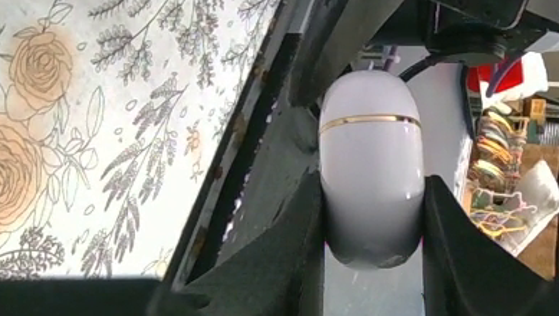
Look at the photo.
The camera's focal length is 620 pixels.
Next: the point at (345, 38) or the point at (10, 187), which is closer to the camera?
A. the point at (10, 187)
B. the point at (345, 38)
B
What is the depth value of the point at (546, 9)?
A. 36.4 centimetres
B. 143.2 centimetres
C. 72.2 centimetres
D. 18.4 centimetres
D
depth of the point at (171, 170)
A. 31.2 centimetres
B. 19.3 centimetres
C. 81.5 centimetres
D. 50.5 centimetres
A
